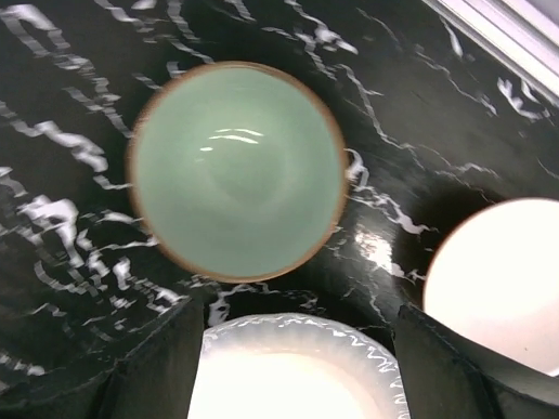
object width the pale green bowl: 12cm.
